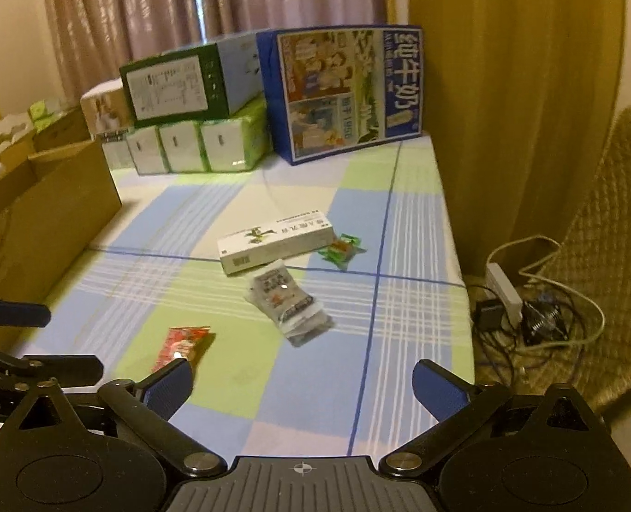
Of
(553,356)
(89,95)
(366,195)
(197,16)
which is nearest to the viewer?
(366,195)

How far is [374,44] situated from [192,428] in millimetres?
587

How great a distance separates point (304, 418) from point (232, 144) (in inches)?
17.30

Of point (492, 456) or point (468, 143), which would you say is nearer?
point (492, 456)

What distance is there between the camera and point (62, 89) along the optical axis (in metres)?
1.509

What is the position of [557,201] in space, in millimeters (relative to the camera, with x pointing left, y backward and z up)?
(-609, -708, 148)

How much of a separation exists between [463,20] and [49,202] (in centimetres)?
76.2

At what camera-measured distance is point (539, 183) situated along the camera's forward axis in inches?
27.34

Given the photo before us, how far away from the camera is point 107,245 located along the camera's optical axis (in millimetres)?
440

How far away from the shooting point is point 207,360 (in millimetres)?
285

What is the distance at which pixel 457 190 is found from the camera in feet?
2.461

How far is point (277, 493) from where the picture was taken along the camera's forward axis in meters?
0.047

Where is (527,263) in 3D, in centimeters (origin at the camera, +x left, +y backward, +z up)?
(-57.8, -81.6, -1.2)

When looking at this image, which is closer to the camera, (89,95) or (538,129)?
(89,95)

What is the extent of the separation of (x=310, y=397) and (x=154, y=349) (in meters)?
0.157

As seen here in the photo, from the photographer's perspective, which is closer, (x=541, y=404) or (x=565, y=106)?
(x=541, y=404)

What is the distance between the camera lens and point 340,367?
0.898 ft

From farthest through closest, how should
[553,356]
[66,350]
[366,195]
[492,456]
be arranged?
1. [553,356]
2. [366,195]
3. [66,350]
4. [492,456]

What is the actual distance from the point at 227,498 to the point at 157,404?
5.5 cm

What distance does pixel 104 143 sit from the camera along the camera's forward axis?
0.613 m

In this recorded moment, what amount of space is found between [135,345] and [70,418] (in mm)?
276

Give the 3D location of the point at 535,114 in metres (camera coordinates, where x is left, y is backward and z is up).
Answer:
(-0.480, -0.598, 0.315)

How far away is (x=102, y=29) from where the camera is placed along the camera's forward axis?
1271 mm
